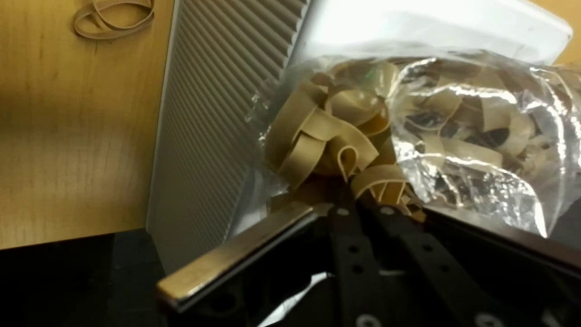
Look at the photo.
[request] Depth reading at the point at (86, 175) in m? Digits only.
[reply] 0.323
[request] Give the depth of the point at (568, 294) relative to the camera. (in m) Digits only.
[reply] 0.089
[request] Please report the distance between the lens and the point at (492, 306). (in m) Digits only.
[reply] 0.072
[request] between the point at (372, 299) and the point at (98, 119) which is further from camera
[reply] point at (98, 119)
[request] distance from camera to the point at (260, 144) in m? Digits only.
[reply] 0.180
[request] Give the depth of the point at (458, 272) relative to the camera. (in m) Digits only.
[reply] 0.084
